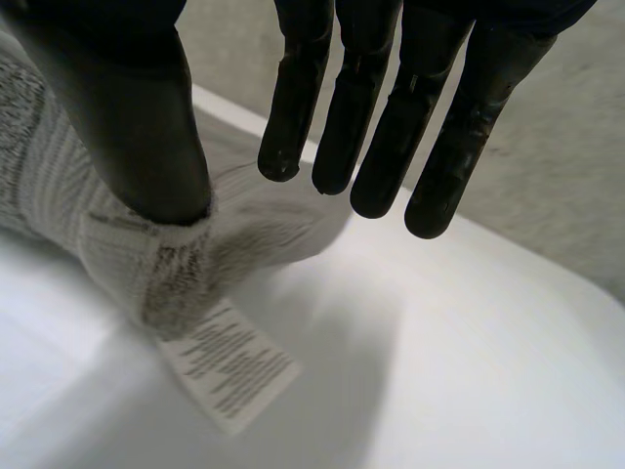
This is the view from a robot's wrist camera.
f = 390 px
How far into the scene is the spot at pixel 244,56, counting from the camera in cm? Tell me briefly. About 63.3 centimetres.
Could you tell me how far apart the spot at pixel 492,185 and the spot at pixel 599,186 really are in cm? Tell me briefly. About 13.7 centimetres apart.
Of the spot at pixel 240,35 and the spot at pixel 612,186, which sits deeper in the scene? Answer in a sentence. The spot at pixel 240,35 is farther.
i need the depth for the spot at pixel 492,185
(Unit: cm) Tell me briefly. Around 57.4 centimetres.
